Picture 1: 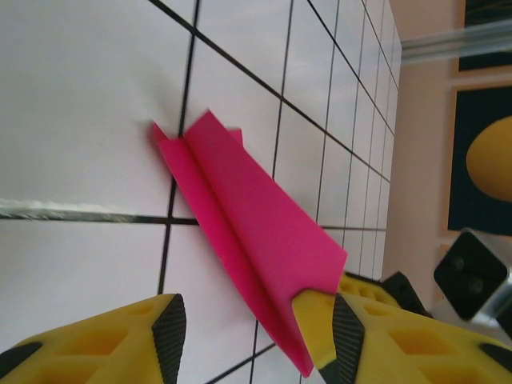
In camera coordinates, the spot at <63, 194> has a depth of 11.6cm.
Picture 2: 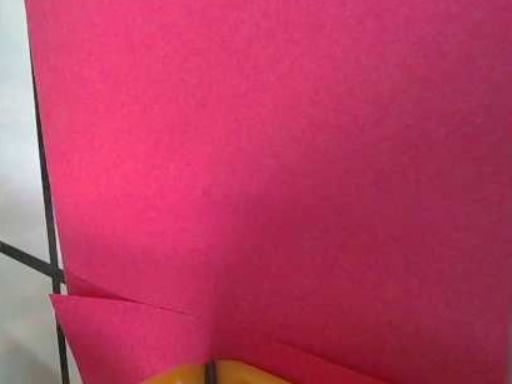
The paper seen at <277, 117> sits 7.5cm from the camera.
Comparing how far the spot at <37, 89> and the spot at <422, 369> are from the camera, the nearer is the spot at <422, 369>.
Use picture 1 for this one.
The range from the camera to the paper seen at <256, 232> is 17.0cm.
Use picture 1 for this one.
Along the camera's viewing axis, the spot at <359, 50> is 41.7cm out.
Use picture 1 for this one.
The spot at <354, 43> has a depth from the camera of 39.8cm.
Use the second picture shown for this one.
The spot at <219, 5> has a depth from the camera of 7.8cm.
